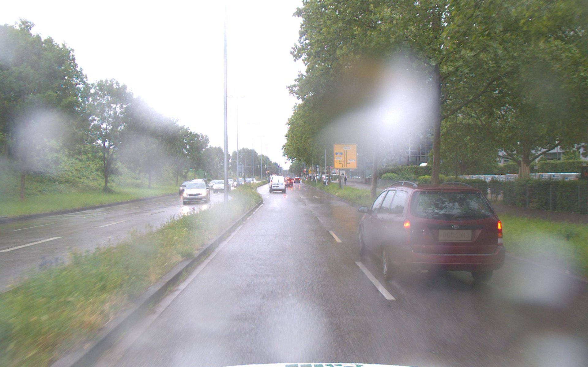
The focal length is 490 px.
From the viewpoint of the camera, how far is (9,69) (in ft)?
98.8

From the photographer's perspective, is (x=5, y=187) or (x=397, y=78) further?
(x=5, y=187)

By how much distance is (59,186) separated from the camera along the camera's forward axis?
135 ft

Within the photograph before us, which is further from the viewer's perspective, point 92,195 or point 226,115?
point 92,195

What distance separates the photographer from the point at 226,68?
2090 cm

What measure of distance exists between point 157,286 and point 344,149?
1950 inches

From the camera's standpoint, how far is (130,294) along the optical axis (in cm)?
557

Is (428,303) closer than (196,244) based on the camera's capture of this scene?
Yes

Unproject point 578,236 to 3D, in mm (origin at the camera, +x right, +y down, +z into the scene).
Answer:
(6907, 1317, 12225)

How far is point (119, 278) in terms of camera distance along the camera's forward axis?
18.7 ft

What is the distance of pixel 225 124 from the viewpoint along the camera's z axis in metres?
20.9

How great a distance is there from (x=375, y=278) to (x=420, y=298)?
1280 mm

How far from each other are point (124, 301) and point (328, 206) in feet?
165

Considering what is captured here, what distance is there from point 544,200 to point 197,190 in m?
21.7

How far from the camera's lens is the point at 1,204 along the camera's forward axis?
28857 mm

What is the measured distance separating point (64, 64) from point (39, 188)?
1231 centimetres

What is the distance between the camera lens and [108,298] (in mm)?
4818

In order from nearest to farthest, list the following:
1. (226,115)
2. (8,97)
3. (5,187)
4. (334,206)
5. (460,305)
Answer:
1. (460,305)
2. (226,115)
3. (8,97)
4. (5,187)
5. (334,206)

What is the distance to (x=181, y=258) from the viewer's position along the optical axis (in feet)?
27.3

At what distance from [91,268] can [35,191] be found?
35.4 m

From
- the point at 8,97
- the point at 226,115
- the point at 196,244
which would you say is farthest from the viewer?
the point at 8,97

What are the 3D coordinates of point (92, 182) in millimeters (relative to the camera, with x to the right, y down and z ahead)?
(-20399, 150, 48747)

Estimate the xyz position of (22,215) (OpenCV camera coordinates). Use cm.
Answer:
(-1339, 160, 2398)
